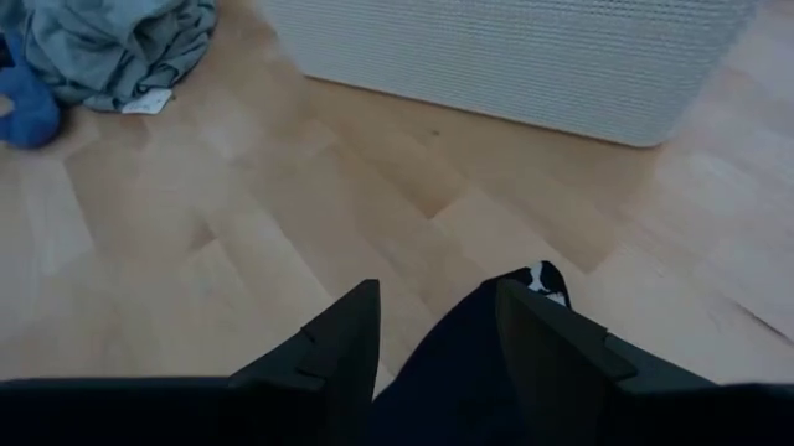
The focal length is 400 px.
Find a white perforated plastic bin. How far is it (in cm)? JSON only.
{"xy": [588, 67], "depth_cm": 24.1}
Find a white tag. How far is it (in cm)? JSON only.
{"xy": [147, 105], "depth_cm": 41.8}
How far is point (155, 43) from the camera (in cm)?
41.2
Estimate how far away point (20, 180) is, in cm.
39.9
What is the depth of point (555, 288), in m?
0.21
